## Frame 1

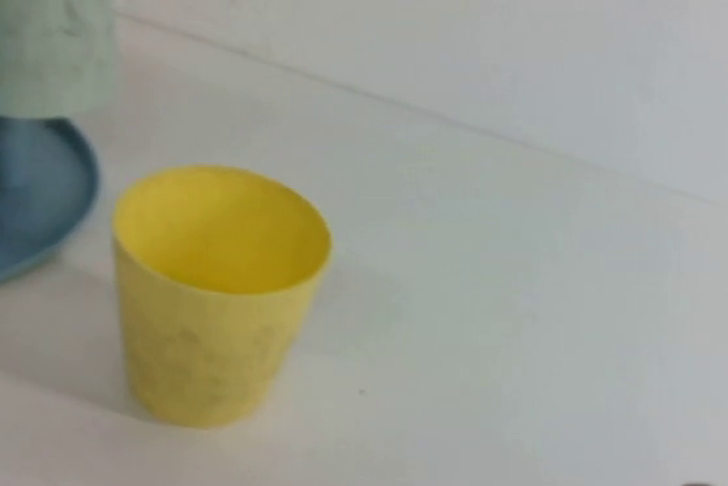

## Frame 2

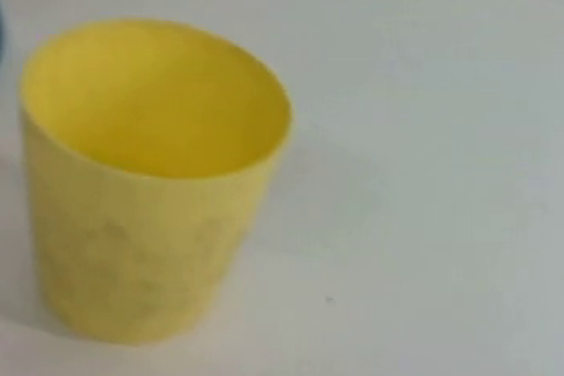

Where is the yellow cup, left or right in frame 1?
Left.
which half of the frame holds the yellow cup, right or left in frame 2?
Left.
